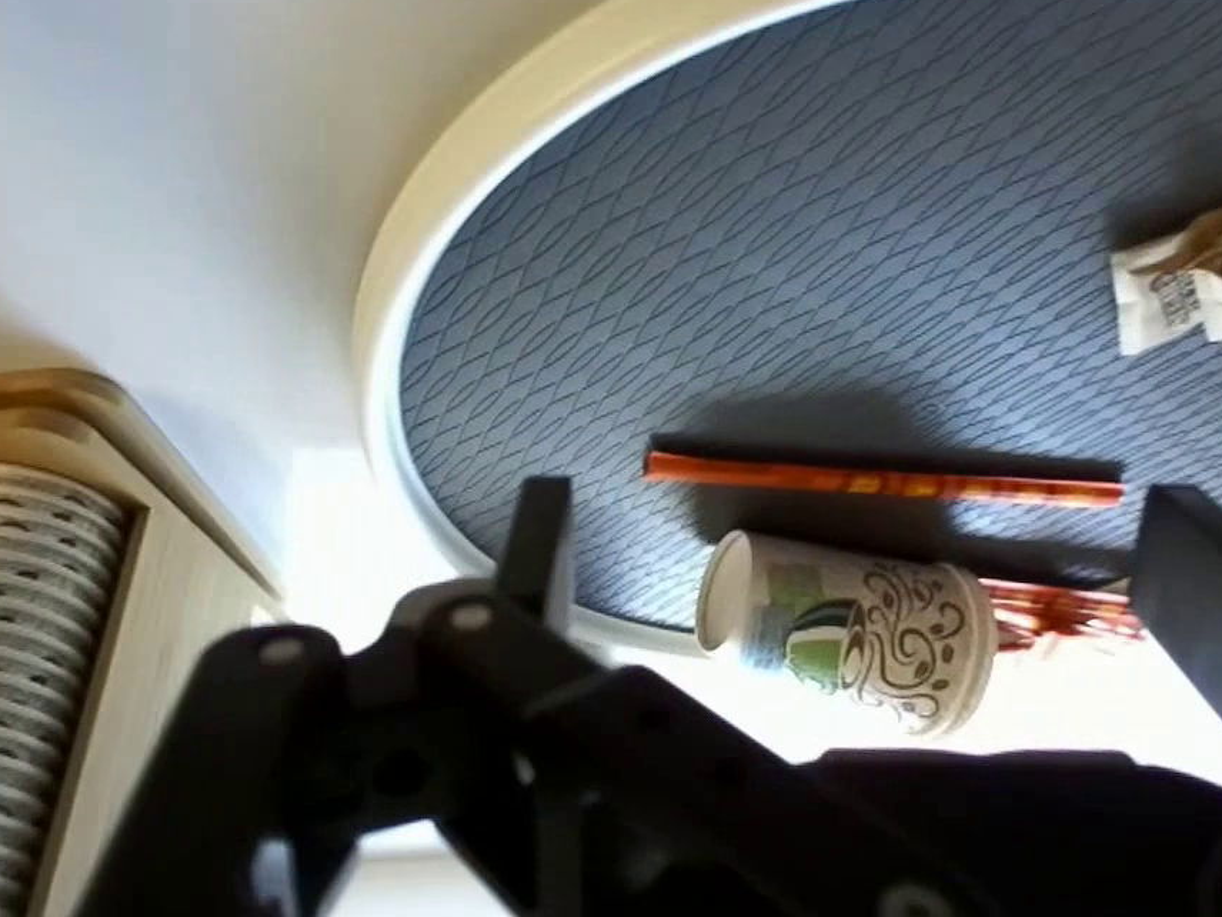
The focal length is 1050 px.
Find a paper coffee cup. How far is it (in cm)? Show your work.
Pixel: (871, 626)
Endpoints: (709, 561), (989, 673)
Apparent size = sqrt((989 - 709)^2 + (673 - 561)^2) = 302 px
Real size ≈ 13.9 cm
Distance = focal length * real size / apparent size = 1050 * 13.9 / 302 = 48.3 cm
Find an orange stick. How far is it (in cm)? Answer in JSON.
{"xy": [668, 469], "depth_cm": 45.4}
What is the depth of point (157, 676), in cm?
42.7
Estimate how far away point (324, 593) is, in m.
0.576
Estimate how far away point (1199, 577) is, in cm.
14.1
